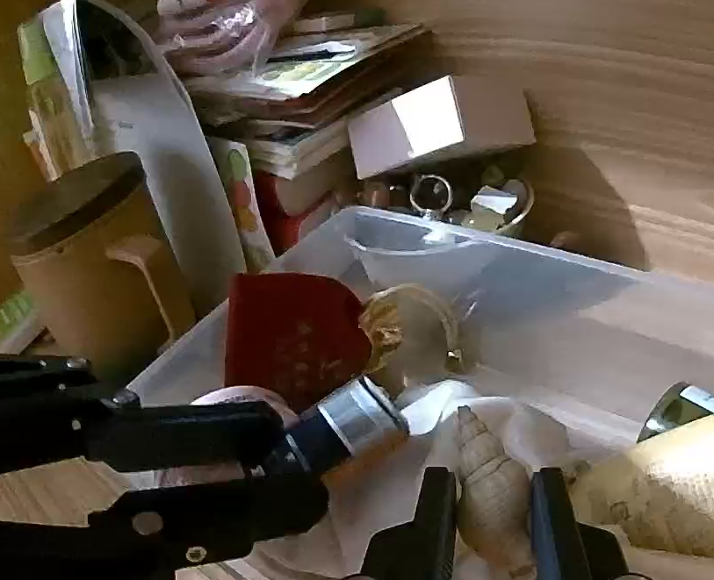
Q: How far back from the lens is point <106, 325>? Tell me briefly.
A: 258 millimeters.
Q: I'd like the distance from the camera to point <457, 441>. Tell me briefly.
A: Close to 137 millimeters.
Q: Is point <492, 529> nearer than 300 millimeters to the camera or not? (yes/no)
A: yes
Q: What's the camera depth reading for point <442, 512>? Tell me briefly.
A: Point <442, 512> sits about 94 millimeters away.
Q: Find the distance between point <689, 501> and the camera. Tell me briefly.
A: Maybe 117 millimeters.
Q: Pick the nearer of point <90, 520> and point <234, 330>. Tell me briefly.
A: The closer one is point <90, 520>.
